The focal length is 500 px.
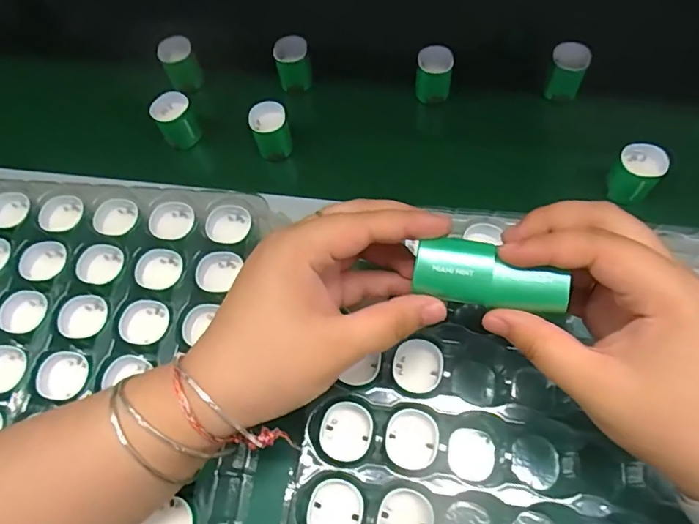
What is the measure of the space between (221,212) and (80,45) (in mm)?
1387

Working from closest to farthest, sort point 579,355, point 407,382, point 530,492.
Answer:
point 579,355 → point 530,492 → point 407,382

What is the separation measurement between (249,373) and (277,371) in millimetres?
12

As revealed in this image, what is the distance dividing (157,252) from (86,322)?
62mm

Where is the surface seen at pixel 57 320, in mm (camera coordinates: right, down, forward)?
(-179, 36, 306)

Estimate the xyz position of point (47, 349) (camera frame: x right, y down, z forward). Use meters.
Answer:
(-0.181, 0.052, 0.298)

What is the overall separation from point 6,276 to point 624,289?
1.158 feet

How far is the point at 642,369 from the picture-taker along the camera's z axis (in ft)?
0.655

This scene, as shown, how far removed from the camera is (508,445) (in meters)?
0.295

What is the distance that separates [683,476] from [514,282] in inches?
3.98

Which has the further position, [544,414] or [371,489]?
[544,414]

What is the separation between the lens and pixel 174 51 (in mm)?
424

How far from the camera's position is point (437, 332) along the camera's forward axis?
28.7cm

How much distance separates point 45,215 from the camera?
34.2 centimetres

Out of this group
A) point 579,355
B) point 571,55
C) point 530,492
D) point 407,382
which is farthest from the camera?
point 571,55

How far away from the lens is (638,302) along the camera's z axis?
20.3cm

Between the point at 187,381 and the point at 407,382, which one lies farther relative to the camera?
the point at 407,382

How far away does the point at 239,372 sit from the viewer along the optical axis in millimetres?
216

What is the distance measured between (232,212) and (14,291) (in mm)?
145

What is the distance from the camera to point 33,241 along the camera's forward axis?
33.1cm

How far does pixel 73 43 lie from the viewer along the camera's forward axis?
4.509 feet

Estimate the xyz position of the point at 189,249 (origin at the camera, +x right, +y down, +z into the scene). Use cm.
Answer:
(-10.2, -0.8, 31.7)

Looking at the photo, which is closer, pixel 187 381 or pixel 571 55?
pixel 187 381
